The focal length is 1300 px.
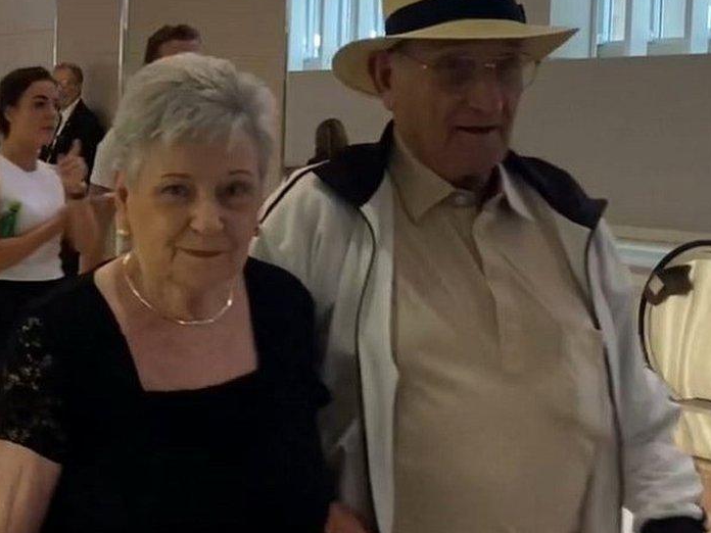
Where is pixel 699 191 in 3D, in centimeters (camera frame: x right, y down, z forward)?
(445, -97, 1699)

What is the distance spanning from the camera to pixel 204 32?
475cm

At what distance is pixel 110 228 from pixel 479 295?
2.52 meters

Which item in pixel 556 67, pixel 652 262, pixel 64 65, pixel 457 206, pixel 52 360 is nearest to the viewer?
pixel 52 360

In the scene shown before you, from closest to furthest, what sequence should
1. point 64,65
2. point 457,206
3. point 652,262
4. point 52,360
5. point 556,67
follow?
point 52,360, point 457,206, point 64,65, point 652,262, point 556,67

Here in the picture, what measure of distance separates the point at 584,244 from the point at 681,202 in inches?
620

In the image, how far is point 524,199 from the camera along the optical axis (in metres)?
1.99

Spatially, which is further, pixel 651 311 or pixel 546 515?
pixel 651 311

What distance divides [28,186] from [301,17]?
20321mm

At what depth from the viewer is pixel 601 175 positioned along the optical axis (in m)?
18.3

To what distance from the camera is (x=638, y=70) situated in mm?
17703

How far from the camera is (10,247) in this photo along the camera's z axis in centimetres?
383

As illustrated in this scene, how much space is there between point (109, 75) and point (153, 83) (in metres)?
3.68

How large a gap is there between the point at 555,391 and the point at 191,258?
581mm

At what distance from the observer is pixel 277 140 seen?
1.85 meters

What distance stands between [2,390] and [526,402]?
736 millimetres

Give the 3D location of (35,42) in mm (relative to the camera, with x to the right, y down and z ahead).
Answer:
(-6074, -4254, 24480)

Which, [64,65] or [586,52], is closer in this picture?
[64,65]

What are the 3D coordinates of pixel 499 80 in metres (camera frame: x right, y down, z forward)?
(0.21, -0.27, 1.89)

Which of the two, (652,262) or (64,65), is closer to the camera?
(64,65)

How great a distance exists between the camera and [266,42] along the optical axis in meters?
4.87

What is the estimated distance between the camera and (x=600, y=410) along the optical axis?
1929mm

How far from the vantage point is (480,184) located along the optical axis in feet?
6.40
